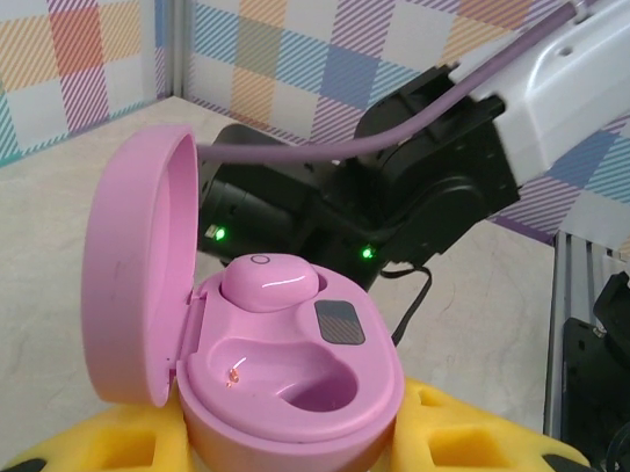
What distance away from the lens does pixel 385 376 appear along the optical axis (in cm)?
7.8

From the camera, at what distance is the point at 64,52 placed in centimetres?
64.5

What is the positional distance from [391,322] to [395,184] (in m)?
0.32

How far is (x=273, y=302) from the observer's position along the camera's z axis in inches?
3.72

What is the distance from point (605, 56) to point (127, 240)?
0.23 m

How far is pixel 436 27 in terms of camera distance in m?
0.67

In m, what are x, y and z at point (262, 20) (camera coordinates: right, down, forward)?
(-0.089, -0.369, 0.772)

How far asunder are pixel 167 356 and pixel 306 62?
2.515 ft

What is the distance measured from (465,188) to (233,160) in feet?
0.35

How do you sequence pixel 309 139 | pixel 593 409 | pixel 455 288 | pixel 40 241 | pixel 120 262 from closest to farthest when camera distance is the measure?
pixel 120 262
pixel 593 409
pixel 40 241
pixel 455 288
pixel 309 139

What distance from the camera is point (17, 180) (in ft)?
1.87

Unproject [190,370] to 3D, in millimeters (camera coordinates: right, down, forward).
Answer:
(-21, 23, 75)

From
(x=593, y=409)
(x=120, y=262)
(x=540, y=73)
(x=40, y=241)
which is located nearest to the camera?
(x=120, y=262)

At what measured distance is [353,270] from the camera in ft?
0.83

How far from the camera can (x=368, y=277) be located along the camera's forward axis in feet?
0.85

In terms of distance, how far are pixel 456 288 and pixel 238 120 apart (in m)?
0.54

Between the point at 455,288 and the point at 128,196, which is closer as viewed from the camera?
the point at 128,196

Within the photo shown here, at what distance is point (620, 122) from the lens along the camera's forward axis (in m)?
0.63

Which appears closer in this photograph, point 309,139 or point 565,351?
point 565,351

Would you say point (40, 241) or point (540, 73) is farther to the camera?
point (40, 241)

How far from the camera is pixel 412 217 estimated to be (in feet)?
0.72

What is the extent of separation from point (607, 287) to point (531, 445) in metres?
0.43

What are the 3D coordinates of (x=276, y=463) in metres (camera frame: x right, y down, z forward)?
(-0.006, 0.034, 0.067)
